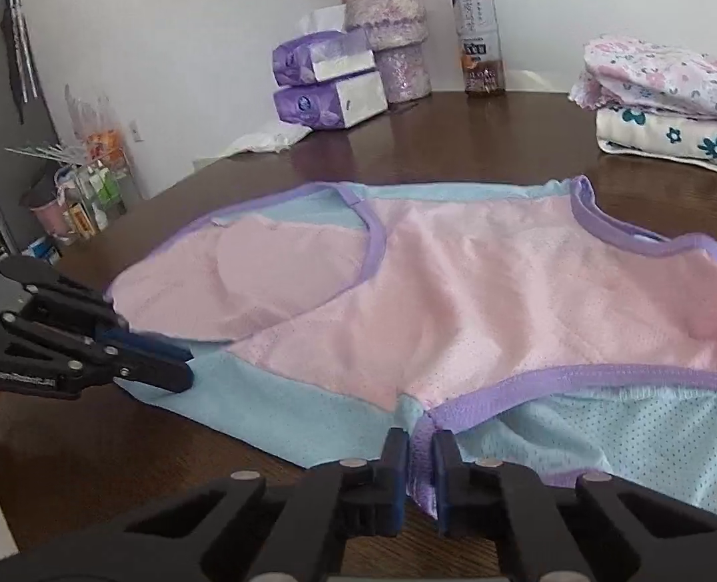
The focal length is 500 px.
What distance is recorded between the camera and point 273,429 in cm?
22.8

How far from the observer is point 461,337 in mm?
231

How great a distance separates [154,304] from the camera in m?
0.371

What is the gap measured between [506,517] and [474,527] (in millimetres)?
14

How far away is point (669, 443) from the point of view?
16.0 centimetres

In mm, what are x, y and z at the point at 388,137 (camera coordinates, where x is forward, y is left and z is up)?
(604, -34, 193)

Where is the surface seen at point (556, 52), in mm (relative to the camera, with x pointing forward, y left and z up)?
(643, -283, 364)

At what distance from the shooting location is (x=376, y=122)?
68.2 cm

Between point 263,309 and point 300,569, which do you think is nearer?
point 300,569

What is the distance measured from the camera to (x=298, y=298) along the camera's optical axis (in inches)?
12.61

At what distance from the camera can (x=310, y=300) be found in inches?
12.38

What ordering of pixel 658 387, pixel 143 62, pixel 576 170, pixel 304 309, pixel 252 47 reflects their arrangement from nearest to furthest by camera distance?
1. pixel 658 387
2. pixel 304 309
3. pixel 576 170
4. pixel 252 47
5. pixel 143 62

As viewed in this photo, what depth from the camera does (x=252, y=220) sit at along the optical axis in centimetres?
44.8

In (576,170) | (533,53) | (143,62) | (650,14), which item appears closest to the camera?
(576,170)

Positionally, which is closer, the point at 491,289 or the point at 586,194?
the point at 491,289

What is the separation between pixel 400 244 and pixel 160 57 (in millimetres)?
1392

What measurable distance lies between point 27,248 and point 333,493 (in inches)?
119.66

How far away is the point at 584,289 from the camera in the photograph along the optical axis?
0.250m

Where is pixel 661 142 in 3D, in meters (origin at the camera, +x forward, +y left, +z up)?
(0.374, -0.267, 0.139)

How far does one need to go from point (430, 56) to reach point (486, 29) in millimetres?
148

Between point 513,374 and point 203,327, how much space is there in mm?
211

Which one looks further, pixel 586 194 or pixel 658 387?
pixel 586 194

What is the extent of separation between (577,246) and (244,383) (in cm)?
21.2
